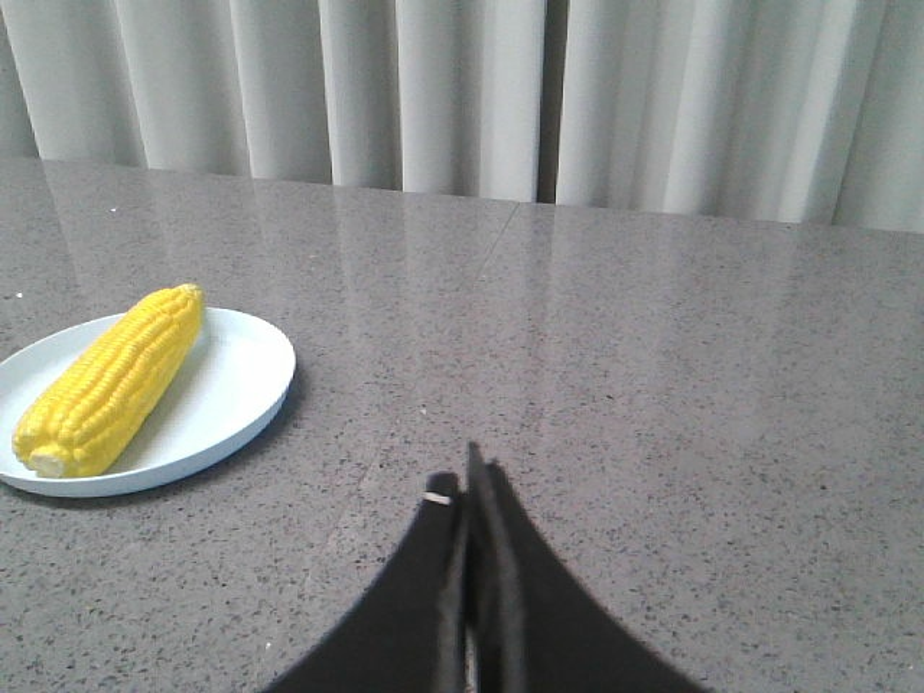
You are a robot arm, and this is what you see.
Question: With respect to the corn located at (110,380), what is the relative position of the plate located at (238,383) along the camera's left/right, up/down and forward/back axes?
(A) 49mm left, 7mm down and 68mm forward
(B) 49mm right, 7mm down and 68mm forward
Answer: B

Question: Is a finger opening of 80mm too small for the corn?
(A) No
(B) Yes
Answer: A

